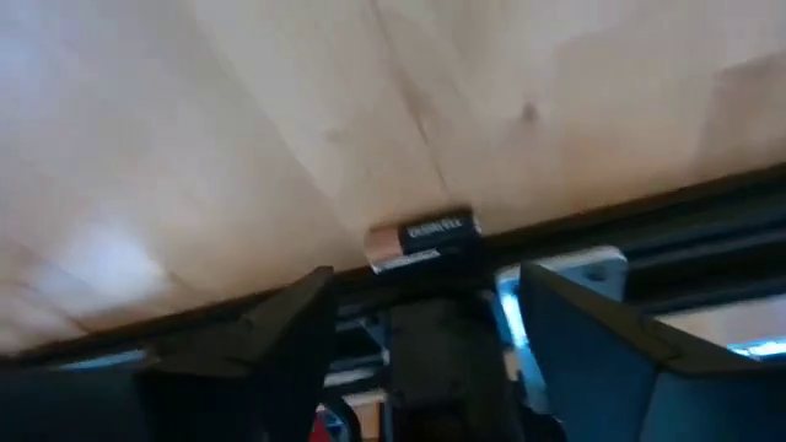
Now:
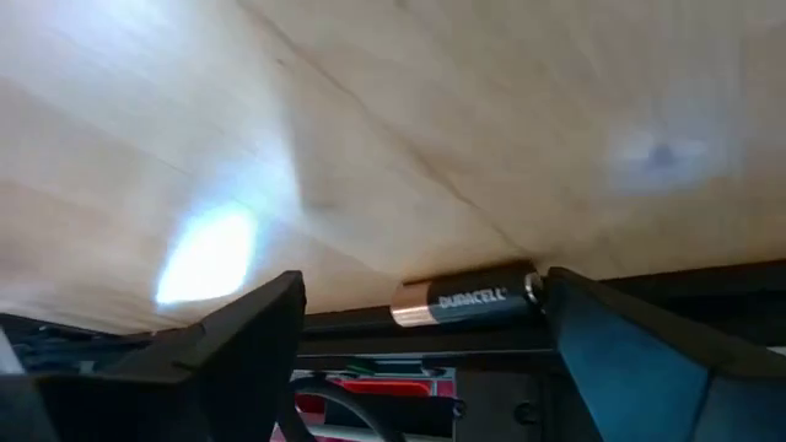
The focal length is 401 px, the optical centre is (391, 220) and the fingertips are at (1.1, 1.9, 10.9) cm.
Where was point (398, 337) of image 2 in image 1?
[356, 291]
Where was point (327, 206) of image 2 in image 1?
[338, 140]
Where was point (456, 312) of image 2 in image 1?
[419, 254]
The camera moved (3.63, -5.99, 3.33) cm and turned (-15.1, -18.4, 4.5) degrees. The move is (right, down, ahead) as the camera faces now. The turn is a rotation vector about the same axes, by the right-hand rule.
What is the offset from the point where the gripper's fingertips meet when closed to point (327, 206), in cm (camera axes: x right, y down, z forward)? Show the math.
Match in image 1: (338, 140)
Lens distortion: small
Without the rotation = (338, 140) rotated by (15.1, 18.4, -4.5) degrees = (458, 19)
Disparity in y = 19 - 206 = -187 px
Pixels from centre = 19 - 220 = -201 px
Depth = (focal length * move down - pixels from centre * move ahead) / disparity = (401 * (-5.99) - (-201) * 3.33) / (-187) = (-2401.99 - (-669.33)) / (-187) = -1732.66 / (-187) = 9.3 cm
Right of the camera = (x - centre x) * depth / focal length = (327 - 391) * 9.3 / 401 = -1.5 cm
Down from the camera = (y - centre y) * depth / focal length = (206 - 220) * 9.3 / 401 = -0.3 cm
From the fingertips = (right, down, depth) - fingertips = (-1.5, -0.3, 9.3) - (1.1, 1.9, 10.9) = (-2.6, -2.2, -1.6) cm
Between the fingers? no
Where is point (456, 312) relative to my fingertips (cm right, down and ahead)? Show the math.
Match in image 1: (419, 254)
Lens distortion: small
Without the rotation = (419, 254) rotated by (15.1, 18.4, -4.5) degrees = (557, 137)
Disparity in y = 137 - 312 = -175 px
Pixels from centre = 137 - 220 = -83 px
Depth = (focal length * move down - pixels from centre * move ahead) / disparity = (401 * (-5.99) - (-83) * 3.33) / (-175) = (-2401.99 - (-276.39)) / (-175) = -2125.6 / (-175) = 12.1 cm
Right of the camera = (x - centre x) * depth / focal length = (456 - 391) * 12.1 / 401 = 2.0 cm
Down from the camera = (y - centre y) * depth / focal length = (312 - 220) * 12.1 / 401 = 2.8 cm
From the fingertips = (right, down, depth) - fingertips = (2.0, 2.8, 12.1) - (1.1, 1.9, 10.9) = (0.9, 0.9, 1.2) cm
Between the fingers? maybe
